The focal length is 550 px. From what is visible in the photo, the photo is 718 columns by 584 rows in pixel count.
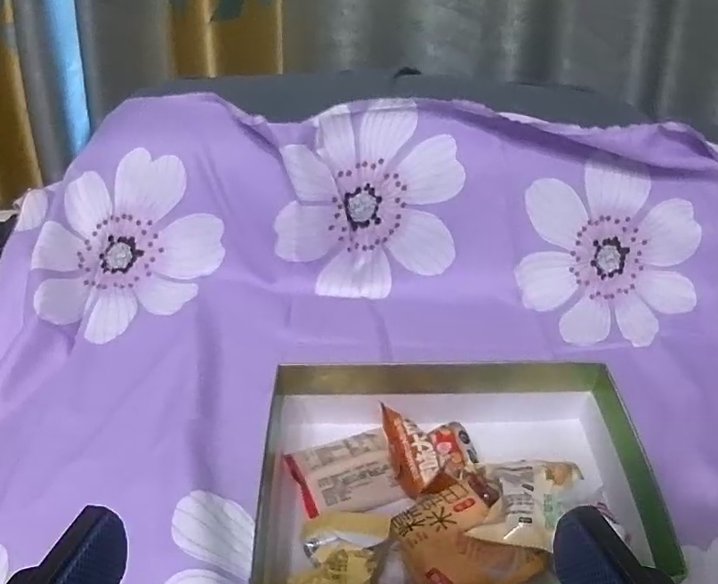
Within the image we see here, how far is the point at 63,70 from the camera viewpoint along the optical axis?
0.884 metres

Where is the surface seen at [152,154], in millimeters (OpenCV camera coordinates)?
(-244, -169, 611)

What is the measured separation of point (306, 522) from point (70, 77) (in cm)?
95.1

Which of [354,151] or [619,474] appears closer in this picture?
[619,474]

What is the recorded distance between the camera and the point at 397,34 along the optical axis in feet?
3.116

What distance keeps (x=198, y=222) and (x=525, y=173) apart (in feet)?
1.266

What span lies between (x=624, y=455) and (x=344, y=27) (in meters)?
0.842

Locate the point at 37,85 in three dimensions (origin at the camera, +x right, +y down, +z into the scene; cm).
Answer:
(-60.9, -41.8, 87.4)

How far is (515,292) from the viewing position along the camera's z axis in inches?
24.68

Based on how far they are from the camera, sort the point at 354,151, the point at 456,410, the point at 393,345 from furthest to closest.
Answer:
the point at 354,151 > the point at 393,345 > the point at 456,410

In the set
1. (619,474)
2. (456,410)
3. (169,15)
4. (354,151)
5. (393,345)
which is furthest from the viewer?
(169,15)

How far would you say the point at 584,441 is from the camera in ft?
1.460

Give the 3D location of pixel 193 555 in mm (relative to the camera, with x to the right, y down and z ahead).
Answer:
(-117, 184, 341)

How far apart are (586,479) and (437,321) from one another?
24.5cm

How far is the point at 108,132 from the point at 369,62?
52.6 centimetres

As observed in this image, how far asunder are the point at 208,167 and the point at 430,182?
255mm

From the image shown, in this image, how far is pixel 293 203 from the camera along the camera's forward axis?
0.611 m

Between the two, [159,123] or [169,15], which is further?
[169,15]

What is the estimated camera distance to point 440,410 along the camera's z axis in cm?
45.3

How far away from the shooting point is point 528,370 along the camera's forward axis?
43.0 cm

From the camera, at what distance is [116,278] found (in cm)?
60.5

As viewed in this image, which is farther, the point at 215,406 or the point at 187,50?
the point at 187,50

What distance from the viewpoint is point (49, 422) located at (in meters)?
0.439
